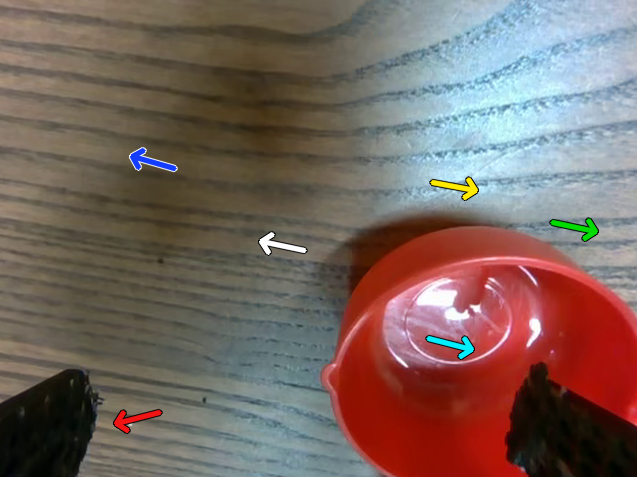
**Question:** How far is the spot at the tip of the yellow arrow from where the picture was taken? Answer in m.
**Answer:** approx. 0.112 m

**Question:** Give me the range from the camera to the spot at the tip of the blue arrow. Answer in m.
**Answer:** approx. 0.117 m

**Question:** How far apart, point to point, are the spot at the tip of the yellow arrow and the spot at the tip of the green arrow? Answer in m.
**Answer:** approx. 0.032 m

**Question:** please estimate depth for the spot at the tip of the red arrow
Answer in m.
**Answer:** approx. 0.141 m

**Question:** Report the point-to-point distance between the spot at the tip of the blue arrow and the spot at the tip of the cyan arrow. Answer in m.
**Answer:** approx. 0.105 m

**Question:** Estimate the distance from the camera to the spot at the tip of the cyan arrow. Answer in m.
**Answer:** approx. 0.122 m

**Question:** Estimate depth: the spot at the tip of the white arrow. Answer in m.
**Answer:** approx. 0.121 m

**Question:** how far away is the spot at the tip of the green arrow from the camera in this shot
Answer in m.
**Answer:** approx. 0.113 m

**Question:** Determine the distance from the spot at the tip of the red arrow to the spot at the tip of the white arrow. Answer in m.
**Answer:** approx. 0.079 m

